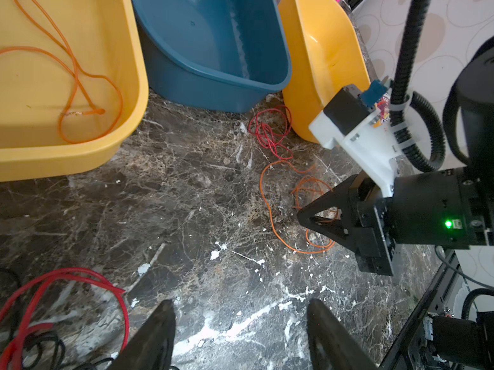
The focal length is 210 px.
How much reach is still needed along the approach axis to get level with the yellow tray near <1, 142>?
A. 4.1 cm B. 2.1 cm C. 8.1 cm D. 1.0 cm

C

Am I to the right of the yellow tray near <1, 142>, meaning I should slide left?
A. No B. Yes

B

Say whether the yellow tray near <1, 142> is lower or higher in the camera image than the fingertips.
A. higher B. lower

A

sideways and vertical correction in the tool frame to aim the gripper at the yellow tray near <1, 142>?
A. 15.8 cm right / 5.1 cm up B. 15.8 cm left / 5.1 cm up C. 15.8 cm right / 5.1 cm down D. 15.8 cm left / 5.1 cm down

B

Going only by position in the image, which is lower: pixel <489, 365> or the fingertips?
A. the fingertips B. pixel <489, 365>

B

